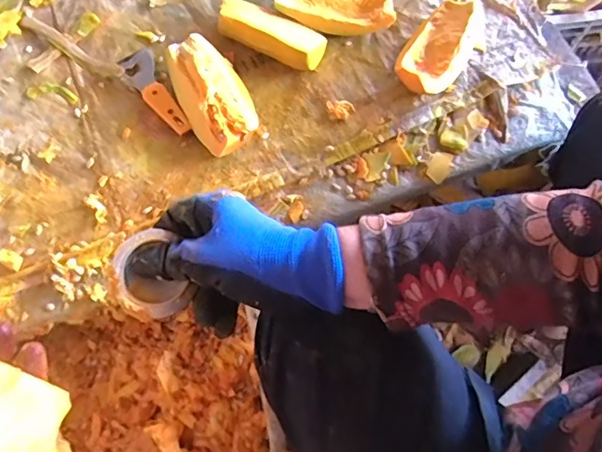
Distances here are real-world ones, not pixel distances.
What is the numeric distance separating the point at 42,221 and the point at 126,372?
0.197m

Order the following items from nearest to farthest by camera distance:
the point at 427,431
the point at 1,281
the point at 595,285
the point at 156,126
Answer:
the point at 595,285, the point at 427,431, the point at 1,281, the point at 156,126

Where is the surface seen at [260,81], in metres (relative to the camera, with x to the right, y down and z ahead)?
(-0.051, -0.183, 0.627)

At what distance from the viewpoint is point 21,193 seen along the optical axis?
56.6cm

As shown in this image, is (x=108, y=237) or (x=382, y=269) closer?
(x=382, y=269)

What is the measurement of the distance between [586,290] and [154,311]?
0.931 ft

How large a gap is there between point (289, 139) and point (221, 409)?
1.012ft

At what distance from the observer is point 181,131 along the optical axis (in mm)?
586

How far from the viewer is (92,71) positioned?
62.3 cm

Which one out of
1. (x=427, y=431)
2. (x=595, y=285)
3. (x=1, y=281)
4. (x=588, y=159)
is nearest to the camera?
(x=595, y=285)

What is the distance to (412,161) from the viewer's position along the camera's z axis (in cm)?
58.0

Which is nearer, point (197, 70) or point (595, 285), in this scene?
point (595, 285)

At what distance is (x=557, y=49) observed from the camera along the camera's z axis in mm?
646

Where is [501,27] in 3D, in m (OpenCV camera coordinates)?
(0.266, -0.262, 0.646)

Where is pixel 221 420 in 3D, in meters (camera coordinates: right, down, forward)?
(-0.084, 0.203, 0.555)

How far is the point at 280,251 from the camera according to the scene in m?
0.338

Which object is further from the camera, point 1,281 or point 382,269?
point 1,281

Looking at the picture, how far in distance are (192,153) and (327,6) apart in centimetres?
26.5

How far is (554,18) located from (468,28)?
0.164 metres

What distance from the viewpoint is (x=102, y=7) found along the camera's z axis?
658 mm

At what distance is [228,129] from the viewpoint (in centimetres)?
55.7

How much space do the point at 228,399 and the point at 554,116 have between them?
505 millimetres

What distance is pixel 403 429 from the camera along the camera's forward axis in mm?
365
